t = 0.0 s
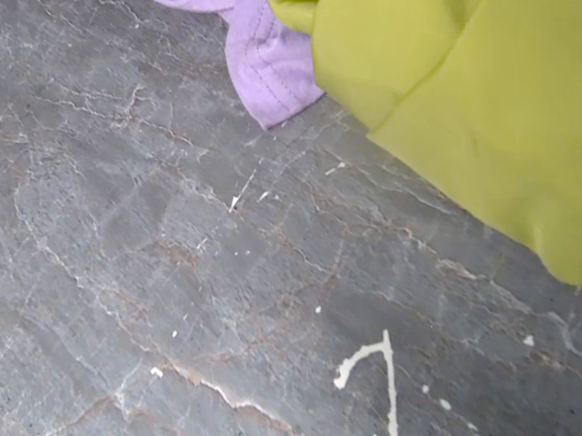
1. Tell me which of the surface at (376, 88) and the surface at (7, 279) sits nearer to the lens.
surface at (376, 88)
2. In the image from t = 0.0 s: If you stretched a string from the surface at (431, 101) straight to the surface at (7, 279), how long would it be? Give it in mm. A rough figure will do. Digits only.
187
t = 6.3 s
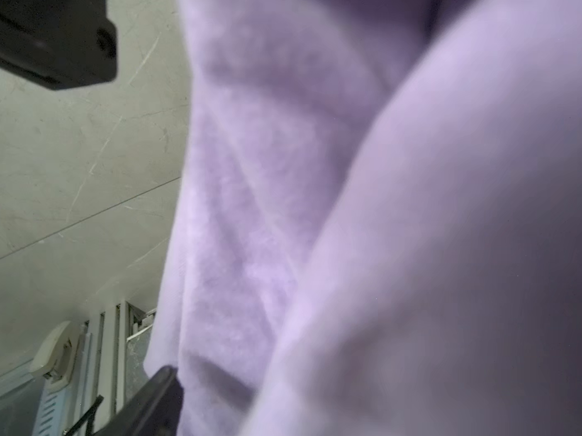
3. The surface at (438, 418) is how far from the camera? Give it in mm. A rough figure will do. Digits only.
78
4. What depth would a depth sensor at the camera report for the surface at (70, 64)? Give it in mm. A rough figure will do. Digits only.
76
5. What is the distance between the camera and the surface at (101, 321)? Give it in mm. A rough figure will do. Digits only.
520
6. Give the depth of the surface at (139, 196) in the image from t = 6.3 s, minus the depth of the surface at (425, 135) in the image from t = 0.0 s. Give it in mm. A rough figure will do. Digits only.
306
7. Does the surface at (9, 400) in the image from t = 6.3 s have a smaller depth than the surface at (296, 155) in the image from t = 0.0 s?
No.
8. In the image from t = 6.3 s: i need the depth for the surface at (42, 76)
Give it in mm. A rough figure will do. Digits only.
79
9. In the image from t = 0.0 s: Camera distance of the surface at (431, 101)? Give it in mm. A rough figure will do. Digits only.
165
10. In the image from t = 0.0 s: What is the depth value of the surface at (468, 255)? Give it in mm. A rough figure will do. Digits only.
208
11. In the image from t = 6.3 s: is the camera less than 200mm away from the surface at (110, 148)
No.
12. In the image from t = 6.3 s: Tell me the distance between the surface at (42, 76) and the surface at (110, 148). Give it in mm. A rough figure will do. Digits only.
413
